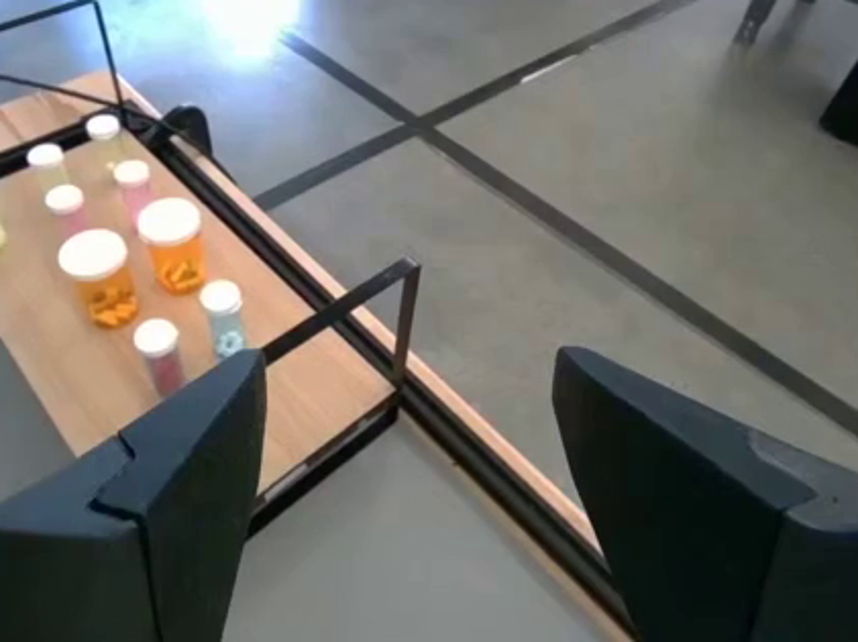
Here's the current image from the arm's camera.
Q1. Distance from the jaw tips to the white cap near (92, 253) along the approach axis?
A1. 0.338 m

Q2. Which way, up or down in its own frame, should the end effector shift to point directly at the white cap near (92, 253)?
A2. down

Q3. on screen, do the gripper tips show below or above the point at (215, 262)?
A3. below

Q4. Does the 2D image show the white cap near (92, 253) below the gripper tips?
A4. no

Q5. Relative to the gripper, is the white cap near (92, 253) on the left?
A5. yes

